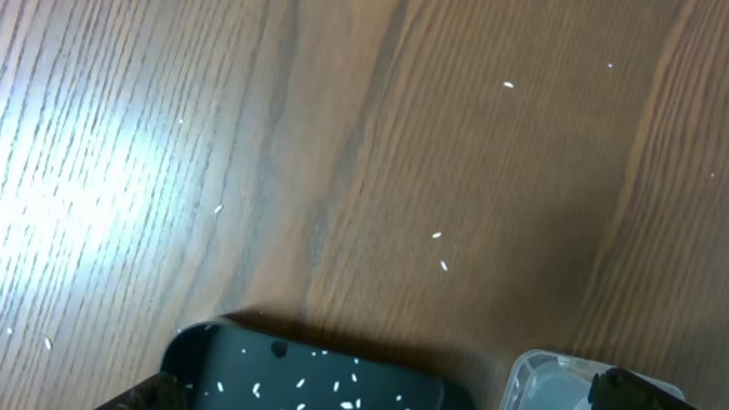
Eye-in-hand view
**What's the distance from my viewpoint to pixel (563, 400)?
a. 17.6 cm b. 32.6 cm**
b. 32.6 cm

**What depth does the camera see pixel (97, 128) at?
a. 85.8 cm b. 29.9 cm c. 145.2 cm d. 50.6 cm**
b. 29.9 cm

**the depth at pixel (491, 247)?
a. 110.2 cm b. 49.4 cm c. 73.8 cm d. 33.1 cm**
d. 33.1 cm

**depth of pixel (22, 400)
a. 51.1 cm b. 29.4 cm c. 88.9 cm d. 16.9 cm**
b. 29.4 cm

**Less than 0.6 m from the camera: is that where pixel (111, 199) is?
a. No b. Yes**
b. Yes

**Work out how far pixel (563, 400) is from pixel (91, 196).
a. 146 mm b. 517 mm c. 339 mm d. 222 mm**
c. 339 mm

